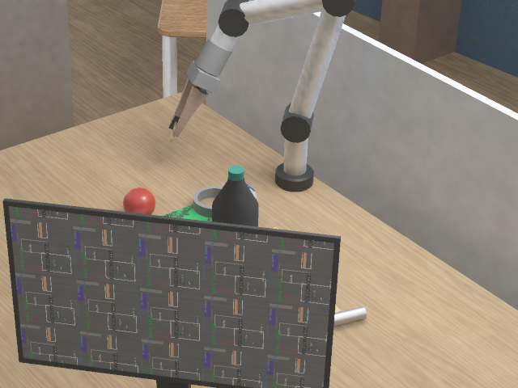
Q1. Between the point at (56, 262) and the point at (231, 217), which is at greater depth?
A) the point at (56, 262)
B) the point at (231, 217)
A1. B

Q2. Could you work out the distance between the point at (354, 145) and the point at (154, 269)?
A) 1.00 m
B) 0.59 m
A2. A

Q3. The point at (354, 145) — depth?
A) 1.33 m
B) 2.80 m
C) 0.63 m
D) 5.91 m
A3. B

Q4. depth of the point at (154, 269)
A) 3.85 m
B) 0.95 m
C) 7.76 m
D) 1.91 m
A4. D

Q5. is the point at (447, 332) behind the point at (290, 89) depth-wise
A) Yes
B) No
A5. B

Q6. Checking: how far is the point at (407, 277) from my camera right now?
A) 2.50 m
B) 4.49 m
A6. A

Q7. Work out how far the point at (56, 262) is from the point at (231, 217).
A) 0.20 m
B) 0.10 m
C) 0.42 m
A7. C

